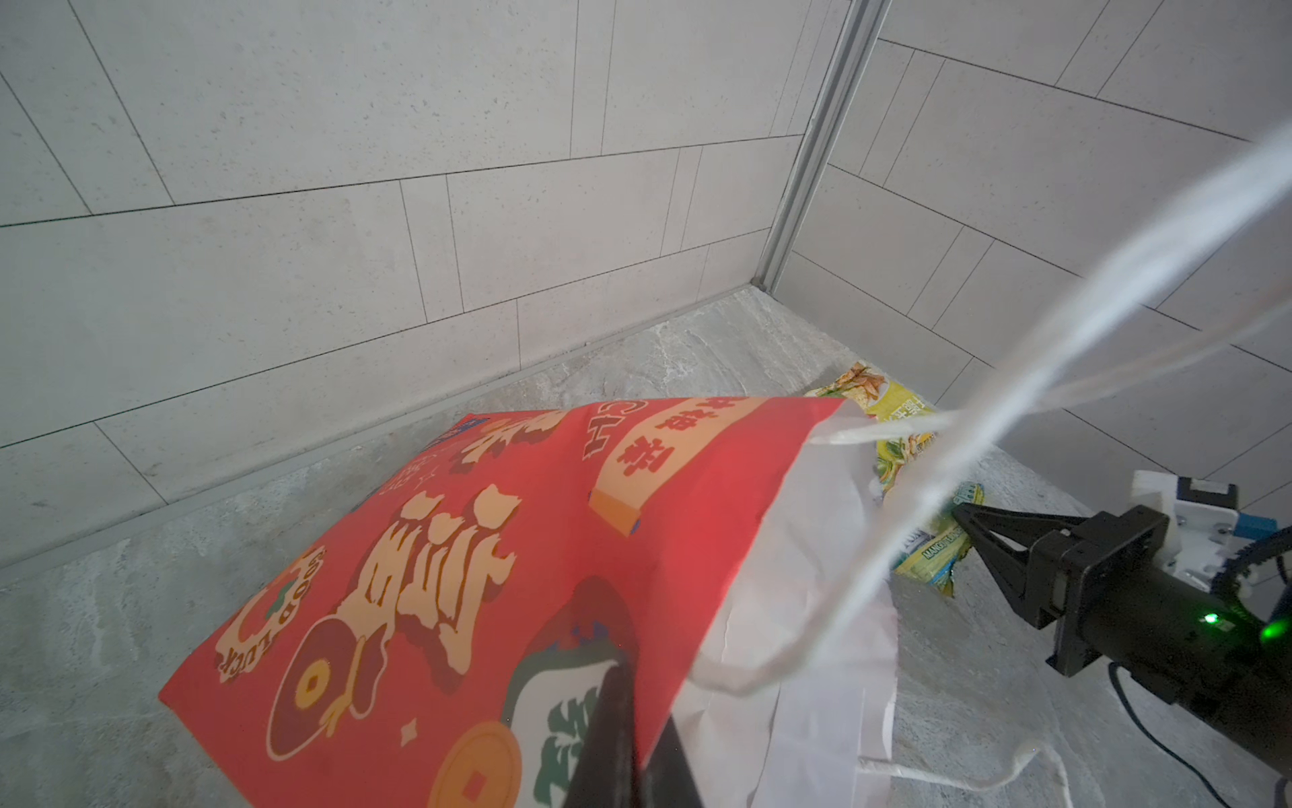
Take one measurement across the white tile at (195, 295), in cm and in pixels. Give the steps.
True span ≈ 12.1 cm
Edges: (179, 207), (212, 383)
Span in the image = √((212 − 179)² + (383 − 207)²) = 179 px
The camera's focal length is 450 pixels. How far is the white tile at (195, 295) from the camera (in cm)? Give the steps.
Distance from the camera = focal length × true span / span in the image = 450 × 12.1 / 179 = 30.4 cm
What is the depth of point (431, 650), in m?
0.128
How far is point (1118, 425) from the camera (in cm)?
54.9
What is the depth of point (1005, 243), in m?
0.567
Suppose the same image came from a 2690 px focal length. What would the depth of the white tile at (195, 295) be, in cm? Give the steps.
Distance from the camera = focal length × true span / span in the image = 2690 × 12.1 / 179 = 181.8 cm
